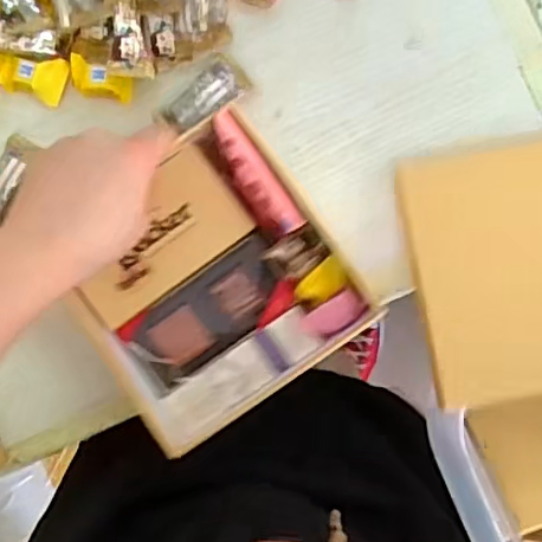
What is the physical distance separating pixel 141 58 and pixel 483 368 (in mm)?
324

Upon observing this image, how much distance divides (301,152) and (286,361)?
0.15m

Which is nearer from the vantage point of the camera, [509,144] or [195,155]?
[195,155]

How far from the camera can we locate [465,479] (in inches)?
20.40

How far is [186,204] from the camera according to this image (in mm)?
453

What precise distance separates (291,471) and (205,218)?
0.844 feet

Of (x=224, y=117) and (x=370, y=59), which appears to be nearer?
(x=224, y=117)

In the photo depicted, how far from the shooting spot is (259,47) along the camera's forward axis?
0.50m

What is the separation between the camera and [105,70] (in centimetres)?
50.4

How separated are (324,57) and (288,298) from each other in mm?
183

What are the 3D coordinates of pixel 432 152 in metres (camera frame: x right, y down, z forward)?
(0.119, -0.088, 0.501)

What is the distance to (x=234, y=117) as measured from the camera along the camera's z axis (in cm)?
42.4

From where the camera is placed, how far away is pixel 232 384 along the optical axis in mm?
470

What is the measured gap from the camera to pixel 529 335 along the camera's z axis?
44.0 cm

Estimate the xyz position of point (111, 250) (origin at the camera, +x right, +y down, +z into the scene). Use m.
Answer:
(-0.088, -0.011, 0.376)

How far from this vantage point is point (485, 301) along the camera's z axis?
0.45 meters

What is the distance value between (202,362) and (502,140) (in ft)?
0.88

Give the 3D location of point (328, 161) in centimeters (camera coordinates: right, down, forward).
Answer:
(4.2, -8.1, 50.4)

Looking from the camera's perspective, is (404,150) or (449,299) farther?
(404,150)

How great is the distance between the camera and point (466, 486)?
1.700ft

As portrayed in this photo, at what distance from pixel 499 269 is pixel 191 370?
0.718 ft
